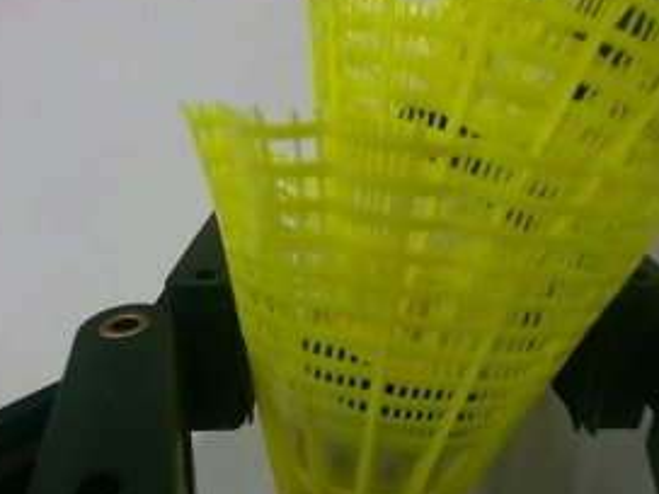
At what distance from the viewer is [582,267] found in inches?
2.34

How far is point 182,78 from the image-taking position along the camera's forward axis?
0.209m

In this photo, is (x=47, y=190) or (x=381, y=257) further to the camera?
(x=47, y=190)

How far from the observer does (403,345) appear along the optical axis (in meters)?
0.063

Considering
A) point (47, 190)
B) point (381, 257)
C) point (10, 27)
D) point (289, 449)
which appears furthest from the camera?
point (10, 27)

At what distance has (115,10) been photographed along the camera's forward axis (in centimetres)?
25.5

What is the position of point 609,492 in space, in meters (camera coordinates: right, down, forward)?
(0.053, 0.047, 0.095)

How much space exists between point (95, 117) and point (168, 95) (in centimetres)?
3.2

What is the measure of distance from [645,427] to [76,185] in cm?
18.8

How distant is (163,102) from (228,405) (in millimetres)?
149

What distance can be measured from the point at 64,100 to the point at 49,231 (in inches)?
2.82

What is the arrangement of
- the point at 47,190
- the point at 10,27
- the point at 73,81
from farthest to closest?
the point at 10,27 → the point at 73,81 → the point at 47,190

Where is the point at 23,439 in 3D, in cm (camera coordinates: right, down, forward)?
(-4.2, 2.7, 7.4)

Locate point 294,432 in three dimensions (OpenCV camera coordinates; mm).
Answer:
(-5, 27, 76)

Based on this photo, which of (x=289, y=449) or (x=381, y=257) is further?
(x=289, y=449)

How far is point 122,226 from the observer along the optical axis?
175 millimetres

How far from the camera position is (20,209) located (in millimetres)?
195

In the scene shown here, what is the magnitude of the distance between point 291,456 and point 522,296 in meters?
0.042

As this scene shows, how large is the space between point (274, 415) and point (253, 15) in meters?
0.186

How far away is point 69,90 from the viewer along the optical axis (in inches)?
9.01

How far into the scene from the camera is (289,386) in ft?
0.236

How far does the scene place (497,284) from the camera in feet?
0.194

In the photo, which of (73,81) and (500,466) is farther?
(73,81)
